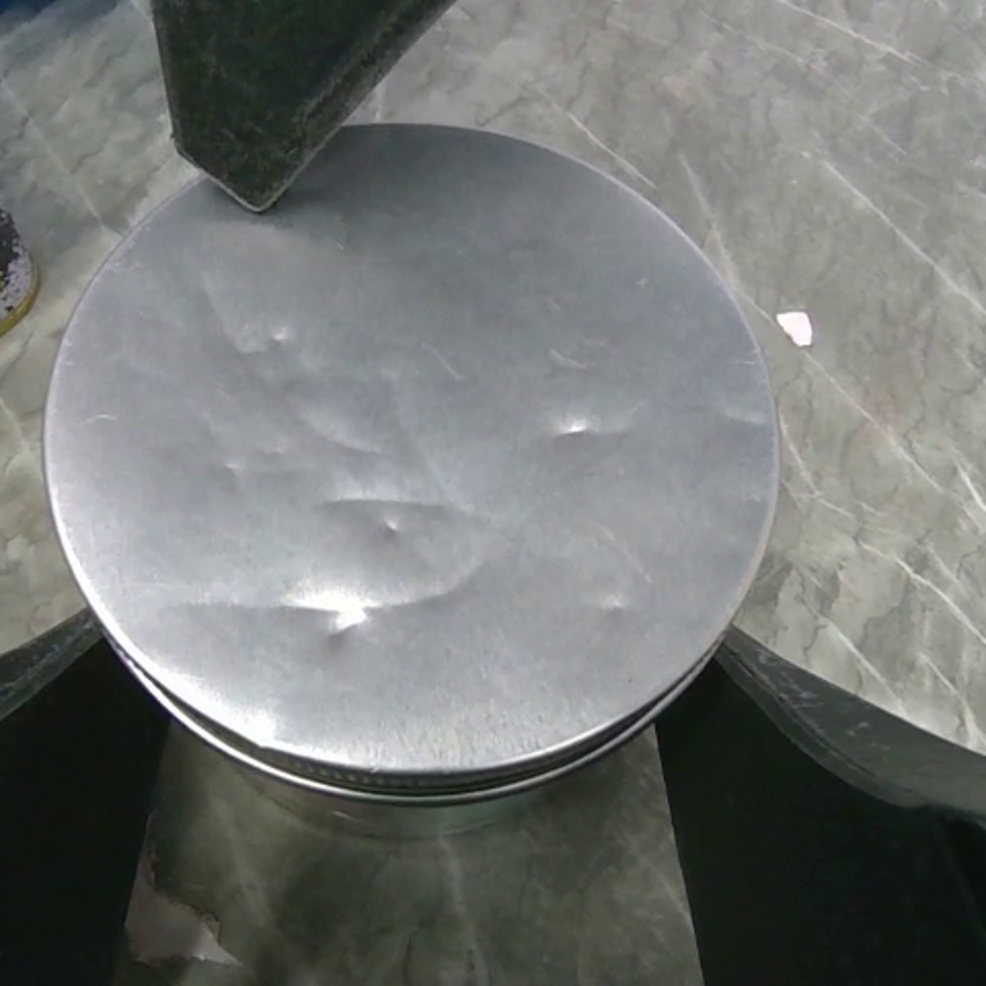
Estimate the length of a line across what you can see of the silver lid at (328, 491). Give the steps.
Real size ≈ 7.8 cm
Opposite edges: (79, 582), (751, 339)
Size in the image = √((751 - 79)² + (582 - 339)²) = 715 px
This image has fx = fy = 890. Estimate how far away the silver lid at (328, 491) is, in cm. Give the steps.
Distance = focal length · real size / size in the image = 890 · 7.8 / 715 = 9.7 cm
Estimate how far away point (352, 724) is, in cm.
8.4
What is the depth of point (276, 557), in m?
0.090
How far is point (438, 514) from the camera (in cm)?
9.2
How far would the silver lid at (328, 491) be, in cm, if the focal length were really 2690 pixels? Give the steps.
Distance = focal length · real size / size in the image = 2690 · 7.8 / 715 = 29.3 cm
